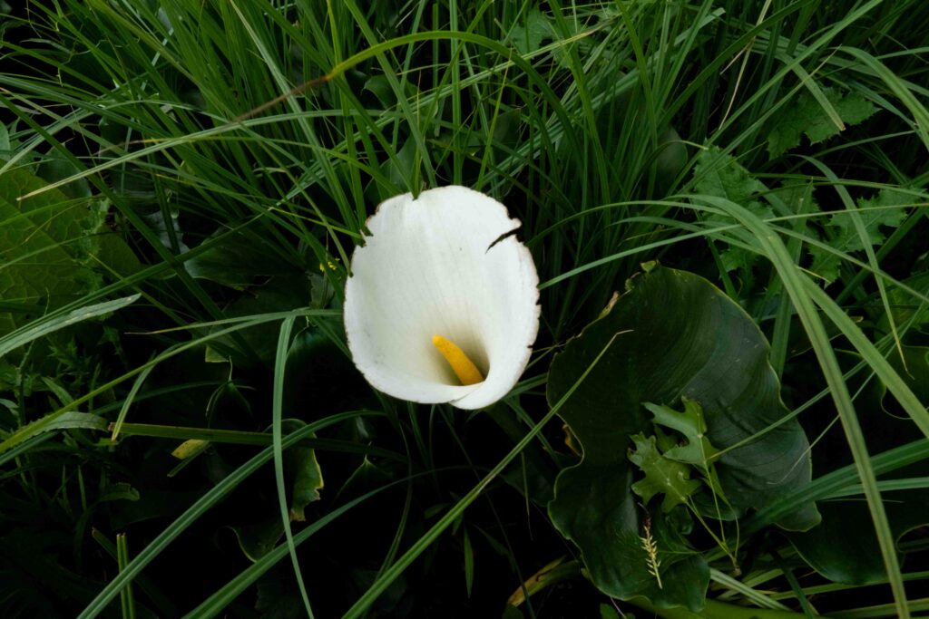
Check: the broad glossy leaf at column 665, row 373 nearer than 100cm to camera? Reply YES or NO.
YES
What's the range from the camera to the flower funnel?
52.5cm
how far is the spot at column 487, row 434 from the broad glossy leaf at column 665, row 373 in real life
14.5cm
what depth is the spot at column 699, row 362 at
55.2cm
What depth does the camera see the spot at column 487, row 434 at?
65.4cm
How far is the flower funnel at column 443, row 300 from the spot at column 484, row 241?
5.5cm
depth of the spot at column 718, row 405
55.5cm
